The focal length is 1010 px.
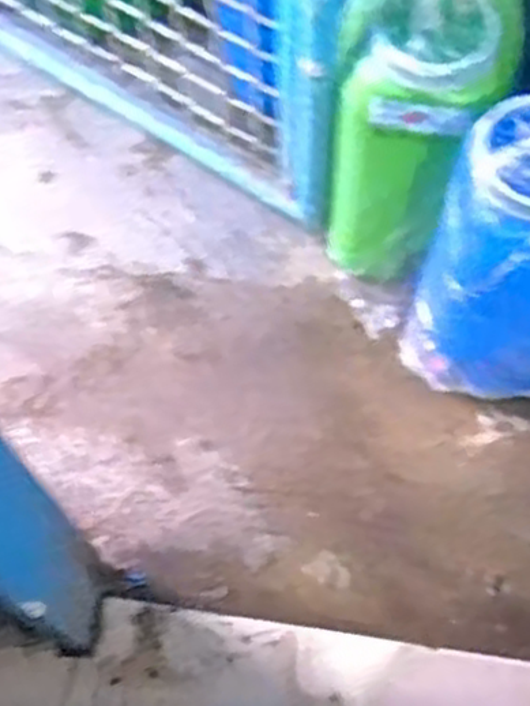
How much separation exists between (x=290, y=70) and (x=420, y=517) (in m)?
0.557

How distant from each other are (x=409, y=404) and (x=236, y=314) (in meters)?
0.266

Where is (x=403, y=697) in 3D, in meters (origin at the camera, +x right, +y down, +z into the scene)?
(0.165, 0.407, 1.147)

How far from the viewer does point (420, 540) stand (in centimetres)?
127.0

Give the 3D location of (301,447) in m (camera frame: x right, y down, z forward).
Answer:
(0.048, 0.126, 1.309)

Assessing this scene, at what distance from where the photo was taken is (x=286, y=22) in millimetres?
1084

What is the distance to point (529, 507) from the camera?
4.144ft

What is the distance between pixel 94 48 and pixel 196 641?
76.8 centimetres

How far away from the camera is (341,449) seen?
130.6cm

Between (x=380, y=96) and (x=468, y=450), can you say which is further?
(x=468, y=450)

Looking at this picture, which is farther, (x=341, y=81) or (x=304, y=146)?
(x=304, y=146)

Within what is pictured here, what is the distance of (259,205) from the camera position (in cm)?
146.6

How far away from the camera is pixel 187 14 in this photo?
1.200 metres

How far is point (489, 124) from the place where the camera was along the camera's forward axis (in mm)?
1000

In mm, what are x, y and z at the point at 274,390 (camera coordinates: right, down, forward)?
(13, 53, 1347)

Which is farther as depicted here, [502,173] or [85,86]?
[85,86]

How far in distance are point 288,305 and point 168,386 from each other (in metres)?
0.196

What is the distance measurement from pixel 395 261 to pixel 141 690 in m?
0.631

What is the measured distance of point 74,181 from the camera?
151.7 cm

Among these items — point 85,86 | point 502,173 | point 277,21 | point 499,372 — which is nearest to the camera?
point 502,173

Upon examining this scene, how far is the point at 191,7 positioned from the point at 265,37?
94 mm

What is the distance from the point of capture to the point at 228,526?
1285mm

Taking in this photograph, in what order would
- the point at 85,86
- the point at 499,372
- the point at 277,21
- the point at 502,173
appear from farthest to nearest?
the point at 85,86 > the point at 499,372 > the point at 277,21 > the point at 502,173
